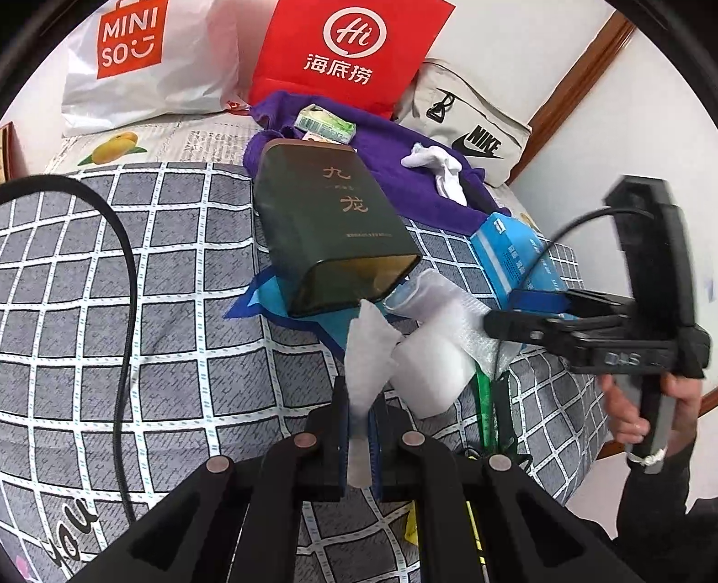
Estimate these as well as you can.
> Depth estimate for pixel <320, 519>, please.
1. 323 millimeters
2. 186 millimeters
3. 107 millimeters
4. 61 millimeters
3
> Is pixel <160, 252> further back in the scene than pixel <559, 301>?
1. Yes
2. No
2
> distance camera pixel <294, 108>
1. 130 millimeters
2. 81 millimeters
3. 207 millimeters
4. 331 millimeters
4
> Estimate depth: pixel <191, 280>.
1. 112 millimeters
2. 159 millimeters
2
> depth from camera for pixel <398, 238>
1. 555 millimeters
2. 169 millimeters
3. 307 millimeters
2
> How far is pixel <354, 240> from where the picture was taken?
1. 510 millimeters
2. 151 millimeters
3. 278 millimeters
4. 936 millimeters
2
